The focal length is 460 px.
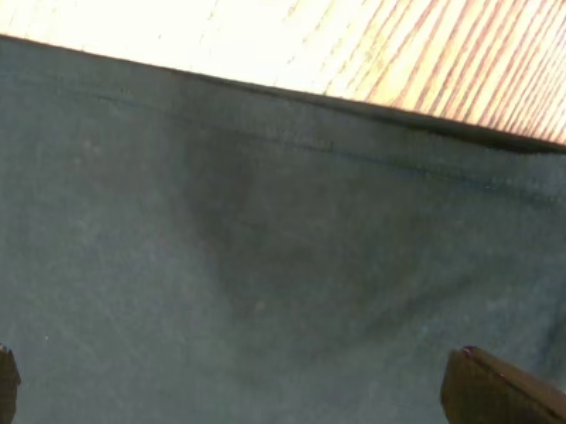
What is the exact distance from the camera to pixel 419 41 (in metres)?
0.184

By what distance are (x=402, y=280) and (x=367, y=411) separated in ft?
0.211

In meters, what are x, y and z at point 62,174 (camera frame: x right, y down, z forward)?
(-0.103, -0.017, 0.203)

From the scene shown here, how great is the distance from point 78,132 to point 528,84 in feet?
0.614

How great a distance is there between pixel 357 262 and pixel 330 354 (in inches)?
1.76

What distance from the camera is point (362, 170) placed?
195 millimetres

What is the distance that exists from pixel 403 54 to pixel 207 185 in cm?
9.7

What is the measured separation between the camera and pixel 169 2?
186mm

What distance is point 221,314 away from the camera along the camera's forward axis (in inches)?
8.32

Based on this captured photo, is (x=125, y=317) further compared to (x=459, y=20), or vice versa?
(x=125, y=317)

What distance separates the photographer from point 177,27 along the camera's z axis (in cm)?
18.8

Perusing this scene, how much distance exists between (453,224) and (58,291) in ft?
0.601

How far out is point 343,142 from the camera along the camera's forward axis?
0.193 metres

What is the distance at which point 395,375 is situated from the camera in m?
0.211

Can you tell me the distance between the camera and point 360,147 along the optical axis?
7.62 inches

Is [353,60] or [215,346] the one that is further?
[215,346]

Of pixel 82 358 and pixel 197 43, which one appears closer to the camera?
pixel 197 43

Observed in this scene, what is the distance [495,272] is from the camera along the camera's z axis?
0.200 meters

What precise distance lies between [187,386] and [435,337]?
116 millimetres

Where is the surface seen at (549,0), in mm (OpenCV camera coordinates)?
(98, -79, 179)

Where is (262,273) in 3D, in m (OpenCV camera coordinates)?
(-0.010, 0.027, 0.206)
